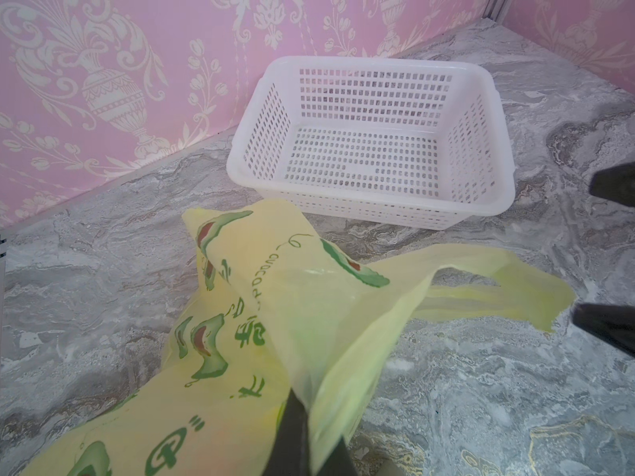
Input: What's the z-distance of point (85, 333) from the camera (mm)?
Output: I'd say 362 mm.
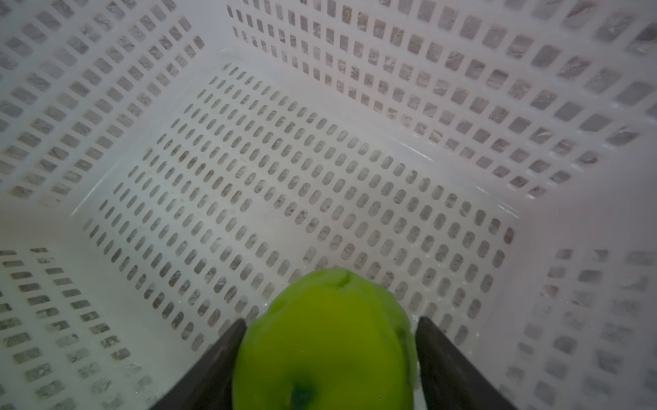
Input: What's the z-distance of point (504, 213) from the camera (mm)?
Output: I'd say 149 mm.
